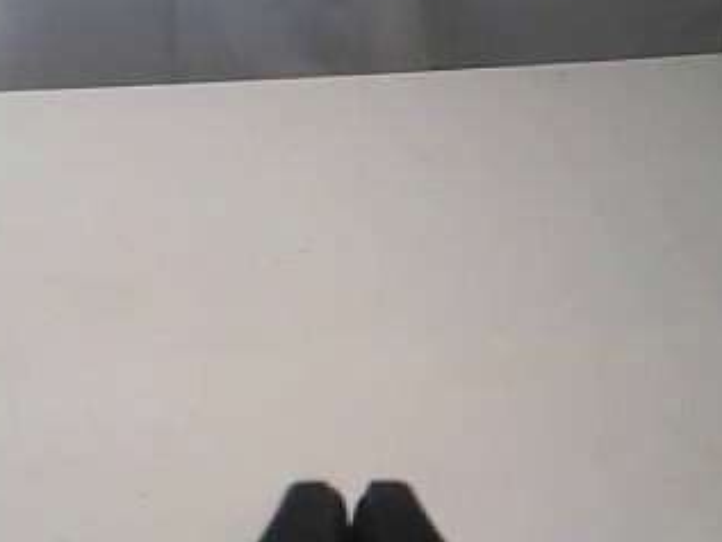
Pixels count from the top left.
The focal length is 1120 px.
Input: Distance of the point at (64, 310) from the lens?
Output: Approximately 47.9 cm
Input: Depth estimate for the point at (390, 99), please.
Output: Approximately 64.8 cm
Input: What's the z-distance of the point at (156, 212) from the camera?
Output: Approximately 54.8 cm
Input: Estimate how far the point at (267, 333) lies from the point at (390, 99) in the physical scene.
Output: Approximately 23.2 cm
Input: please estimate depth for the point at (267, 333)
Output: Approximately 46.0 cm
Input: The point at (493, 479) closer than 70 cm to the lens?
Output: Yes
